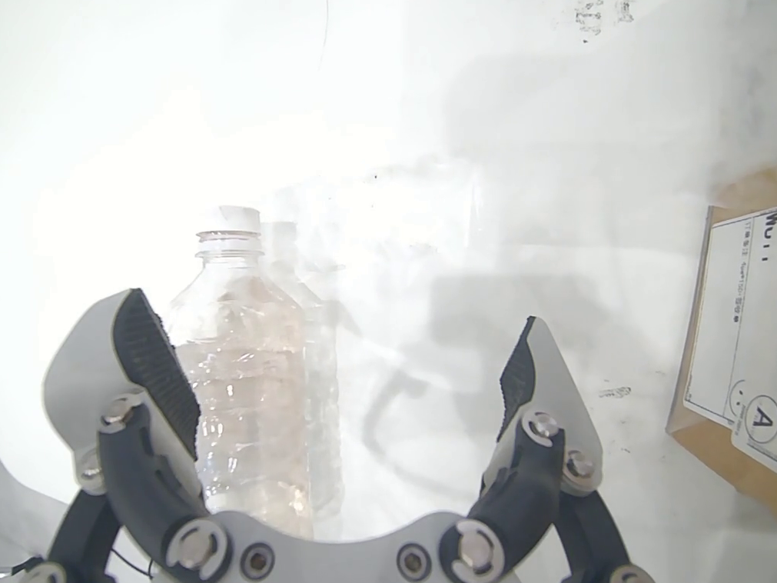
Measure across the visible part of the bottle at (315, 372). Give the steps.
Real span ≈ 16.2 cm
Edge pixels: (288, 223), (340, 507)
Span in pixels = √((340 − 288)² + (507 − 223)²) = 289 px
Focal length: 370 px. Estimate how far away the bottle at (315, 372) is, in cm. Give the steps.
Depth = focal length × real span / span in pixels = 370 × 16.2 / 289 = 20.7 cm
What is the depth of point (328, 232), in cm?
19.2
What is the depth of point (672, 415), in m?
0.155
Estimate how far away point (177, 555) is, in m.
0.061
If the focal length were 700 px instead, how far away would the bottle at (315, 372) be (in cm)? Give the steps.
Depth = focal length × real span / span in pixels = 700 × 16.2 / 289 = 39.2 cm
